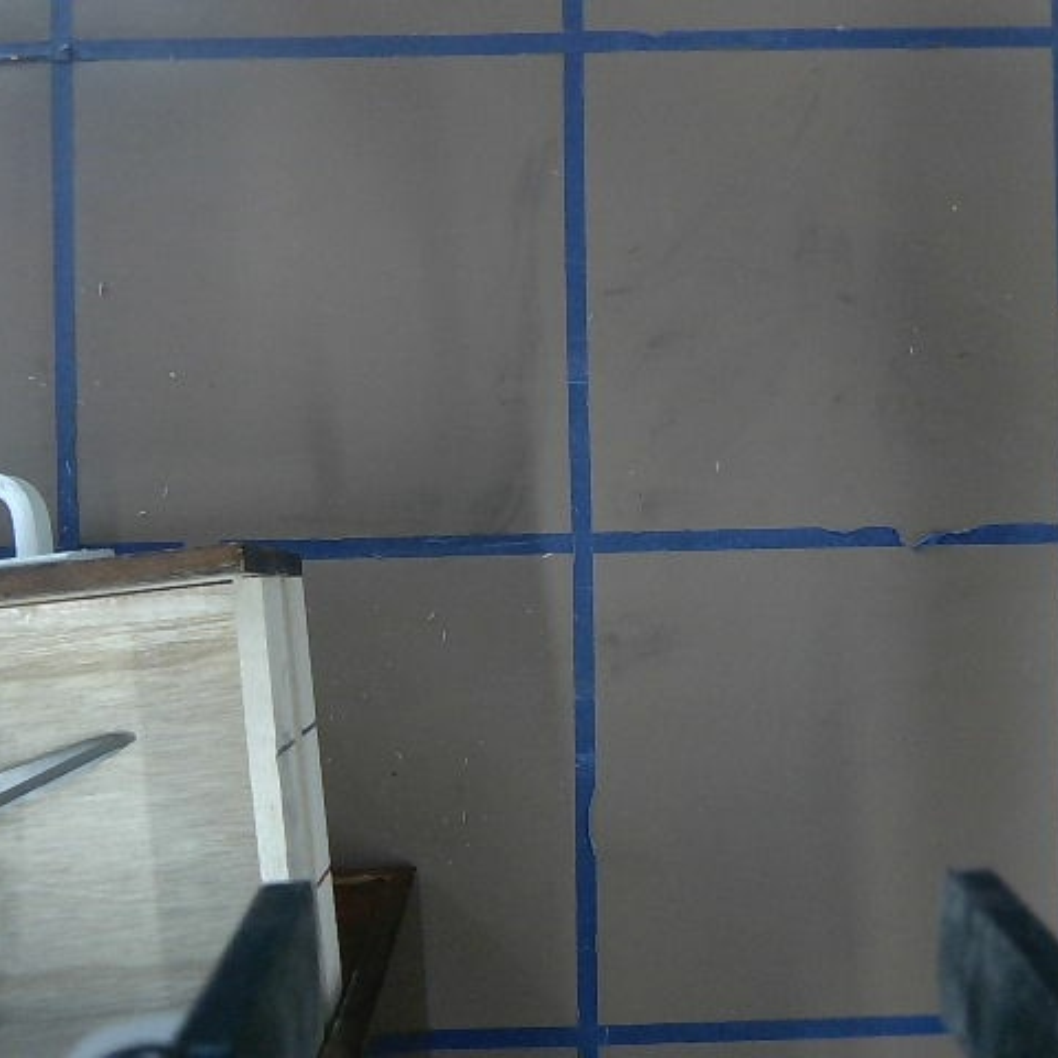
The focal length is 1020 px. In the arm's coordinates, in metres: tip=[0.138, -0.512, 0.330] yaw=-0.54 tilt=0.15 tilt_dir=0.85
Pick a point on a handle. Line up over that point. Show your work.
Handle: at (34, 538)
Going straight down, the gripper lands at: (559, 686)
Gap right in the image: about -0.229 m
Gap up in the image: about 0.073 m
Image right, in the arm's axes = (cos(yaw), sin(yaw)) = (cos(-0.54), sin(-0.54)) = (0.858, -0.514)
Image up, in the arm's axes = (-sin(yaw), cos(yaw)) = (0.514, 0.858)
Move = gap right * image right + gap up * image up = -0.229 * (0.858, -0.514) + 0.073 * (0.514, 0.858) = (-0.159, 0.180) m
Goal = tip + move = (0.138, -0.512) + (-0.159, 0.180) = (-0.021, -0.332) m
Length of the move = sqrt((-0.159)^2 + 0.180^2) = 0.240 m
Lined up already (within 0.02 m)? 0.240 >= 0.02, so no
